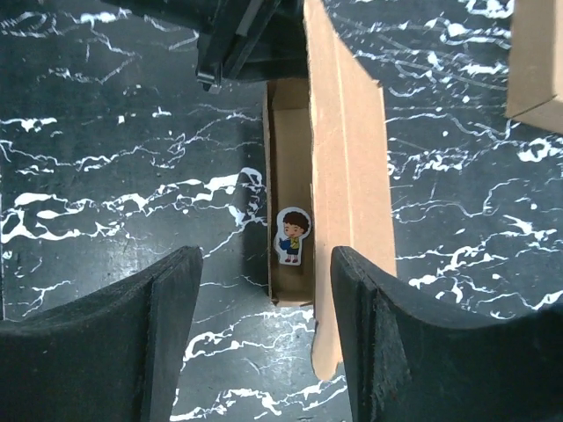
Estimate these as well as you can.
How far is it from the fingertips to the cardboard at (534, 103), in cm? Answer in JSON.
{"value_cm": 35.1}
